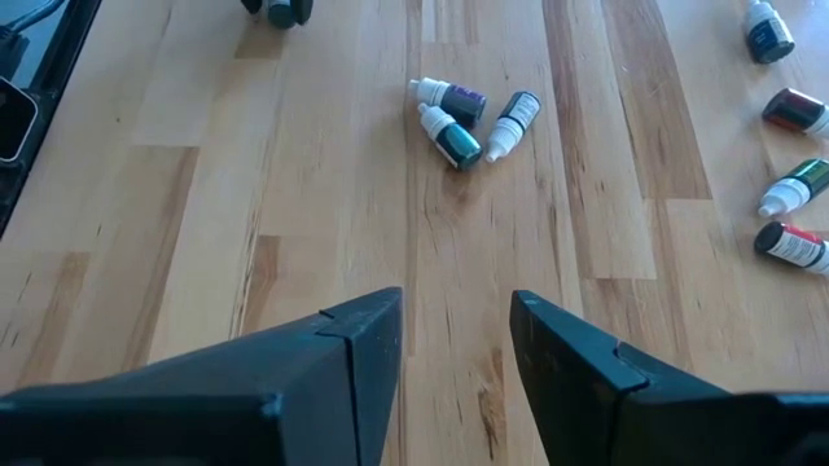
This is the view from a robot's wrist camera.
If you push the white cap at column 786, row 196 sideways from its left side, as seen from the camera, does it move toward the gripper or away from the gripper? away from the gripper
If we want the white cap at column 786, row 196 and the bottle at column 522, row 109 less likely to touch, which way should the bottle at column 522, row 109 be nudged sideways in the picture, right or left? left
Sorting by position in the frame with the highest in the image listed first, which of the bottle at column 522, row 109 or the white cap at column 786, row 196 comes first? the bottle
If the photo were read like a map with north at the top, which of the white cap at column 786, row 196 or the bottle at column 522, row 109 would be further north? the bottle
